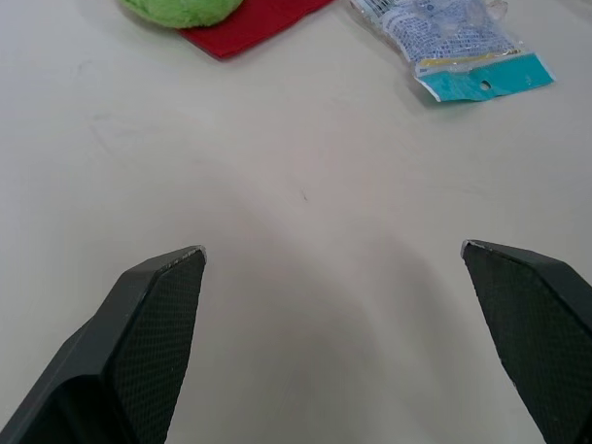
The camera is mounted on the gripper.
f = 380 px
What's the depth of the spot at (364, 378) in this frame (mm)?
The camera is 105 mm from the spot at (364, 378).

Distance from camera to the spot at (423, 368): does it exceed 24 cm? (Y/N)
N.

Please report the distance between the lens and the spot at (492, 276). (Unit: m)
Its depth is about 0.087 m.

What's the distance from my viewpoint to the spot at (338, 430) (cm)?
I'd say 9.7 cm.

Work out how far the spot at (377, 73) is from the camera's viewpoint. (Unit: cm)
I'd estimate 17.8 cm.

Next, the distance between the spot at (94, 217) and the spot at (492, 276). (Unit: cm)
Around 11.6 cm.

